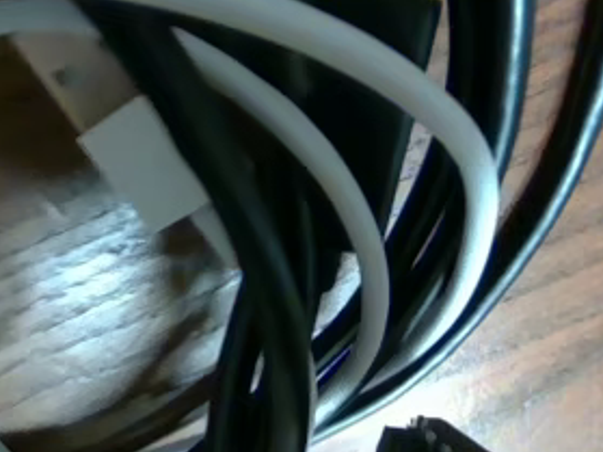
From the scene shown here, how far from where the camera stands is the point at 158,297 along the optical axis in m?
0.096

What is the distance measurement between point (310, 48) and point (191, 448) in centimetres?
5.4

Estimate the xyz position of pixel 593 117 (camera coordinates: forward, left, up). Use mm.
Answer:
(99, -37, 14)

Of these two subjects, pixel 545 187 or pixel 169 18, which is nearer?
pixel 169 18

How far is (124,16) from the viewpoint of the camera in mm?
58

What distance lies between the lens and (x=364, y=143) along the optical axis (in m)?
0.079

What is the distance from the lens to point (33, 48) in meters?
0.065

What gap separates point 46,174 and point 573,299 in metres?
0.089

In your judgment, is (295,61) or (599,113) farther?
(599,113)

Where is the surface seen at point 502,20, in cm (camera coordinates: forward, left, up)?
(7.5, -2.0, 2.1)

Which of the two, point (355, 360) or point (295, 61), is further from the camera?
point (355, 360)

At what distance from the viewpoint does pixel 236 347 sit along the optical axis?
84 mm

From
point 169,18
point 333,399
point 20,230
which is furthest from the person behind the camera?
point 333,399

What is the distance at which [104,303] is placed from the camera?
93mm

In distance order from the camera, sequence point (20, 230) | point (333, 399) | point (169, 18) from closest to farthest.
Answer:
point (169, 18) < point (20, 230) < point (333, 399)

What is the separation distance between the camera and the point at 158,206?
72mm

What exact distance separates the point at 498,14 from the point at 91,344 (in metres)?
0.066

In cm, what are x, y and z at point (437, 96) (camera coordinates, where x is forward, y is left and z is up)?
(6.1, -1.1, 1.1)

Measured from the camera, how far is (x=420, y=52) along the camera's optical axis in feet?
0.237

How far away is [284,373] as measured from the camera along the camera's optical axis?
0.081 meters

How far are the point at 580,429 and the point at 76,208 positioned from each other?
11.2cm

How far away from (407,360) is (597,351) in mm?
50
